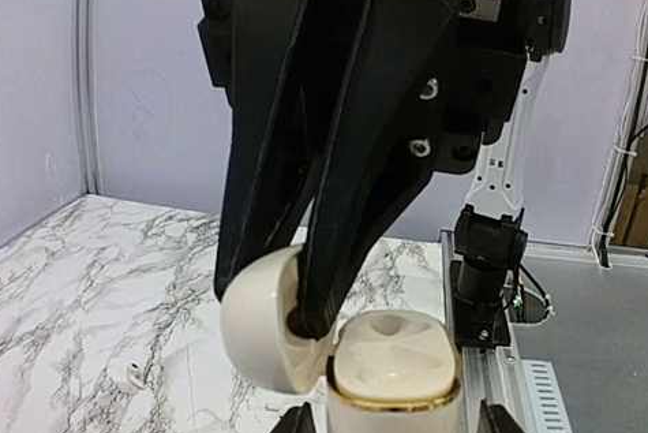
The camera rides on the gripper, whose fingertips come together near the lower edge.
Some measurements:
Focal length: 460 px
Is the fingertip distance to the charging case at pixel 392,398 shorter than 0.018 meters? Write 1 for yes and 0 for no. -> 0
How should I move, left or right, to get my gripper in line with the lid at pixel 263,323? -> Left
